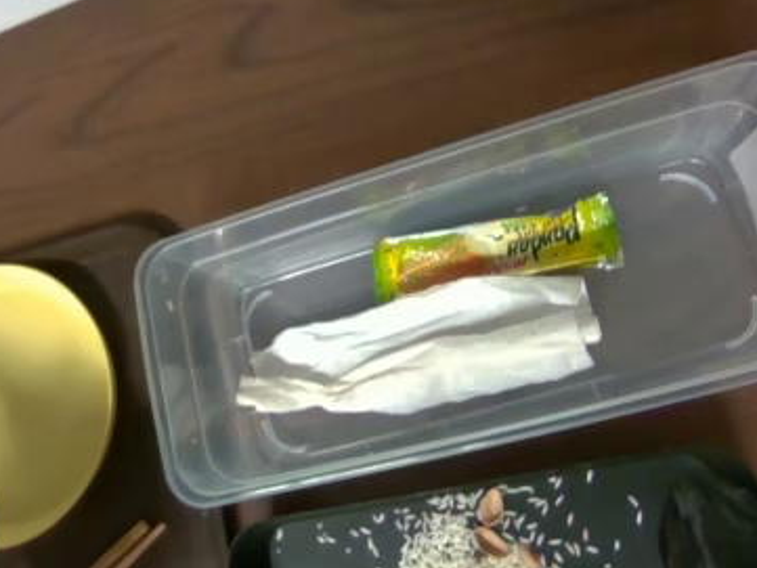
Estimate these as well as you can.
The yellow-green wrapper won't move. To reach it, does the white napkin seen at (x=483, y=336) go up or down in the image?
up

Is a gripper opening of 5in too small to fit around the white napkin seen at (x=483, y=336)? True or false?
false

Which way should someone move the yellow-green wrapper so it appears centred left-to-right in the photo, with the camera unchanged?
left

